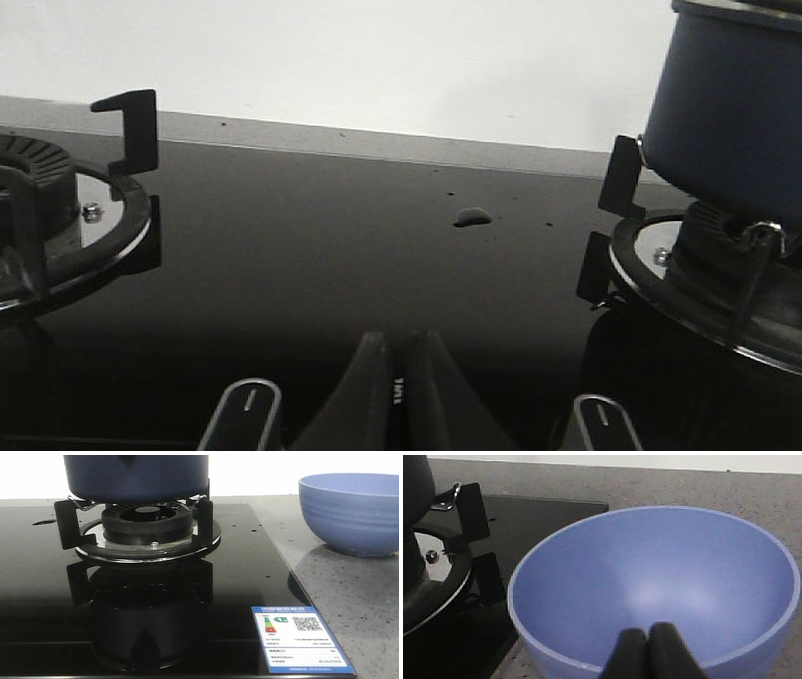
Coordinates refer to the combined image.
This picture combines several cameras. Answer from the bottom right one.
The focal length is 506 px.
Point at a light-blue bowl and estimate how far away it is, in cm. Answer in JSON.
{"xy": [656, 592], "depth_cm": 33.6}
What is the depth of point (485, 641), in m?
0.329
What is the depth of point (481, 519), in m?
0.411
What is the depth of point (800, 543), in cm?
41.5
